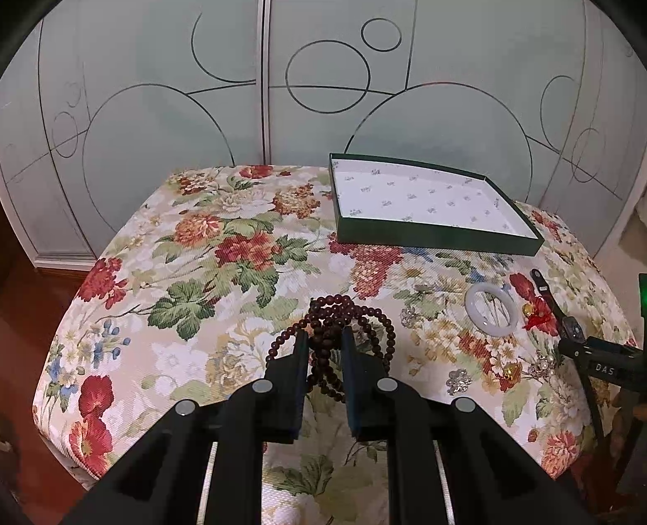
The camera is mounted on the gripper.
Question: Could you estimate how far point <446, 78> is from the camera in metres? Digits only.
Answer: 0.339

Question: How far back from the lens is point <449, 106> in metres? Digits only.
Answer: 0.378

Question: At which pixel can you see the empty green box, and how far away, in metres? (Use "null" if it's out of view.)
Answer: <438, 236>, 0.276 metres

